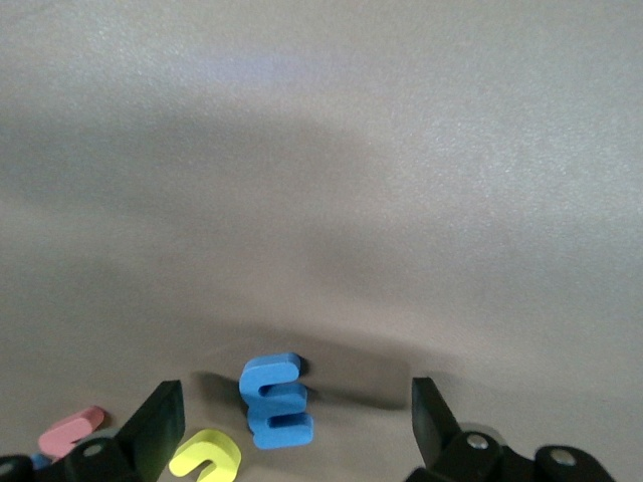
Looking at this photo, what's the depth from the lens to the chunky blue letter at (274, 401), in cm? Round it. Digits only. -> 15
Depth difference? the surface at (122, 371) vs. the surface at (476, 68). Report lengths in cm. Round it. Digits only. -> 3
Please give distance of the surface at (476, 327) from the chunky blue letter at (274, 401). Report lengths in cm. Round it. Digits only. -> 8
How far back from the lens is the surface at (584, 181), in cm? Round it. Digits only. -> 13
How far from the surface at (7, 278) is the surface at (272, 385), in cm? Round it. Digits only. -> 11
